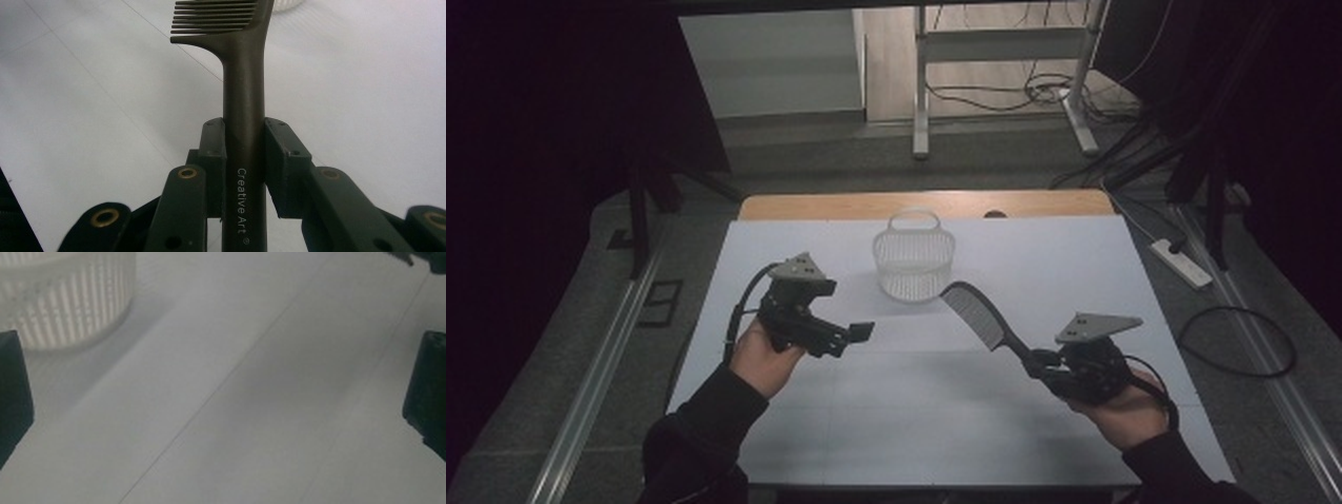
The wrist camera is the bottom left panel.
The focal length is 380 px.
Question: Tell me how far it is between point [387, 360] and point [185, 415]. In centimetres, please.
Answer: 19.1 cm

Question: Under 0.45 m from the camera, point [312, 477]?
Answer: yes

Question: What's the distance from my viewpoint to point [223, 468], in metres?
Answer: 0.256 m

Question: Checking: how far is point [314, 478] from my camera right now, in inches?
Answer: 10.5 in

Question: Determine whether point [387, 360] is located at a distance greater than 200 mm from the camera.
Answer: yes

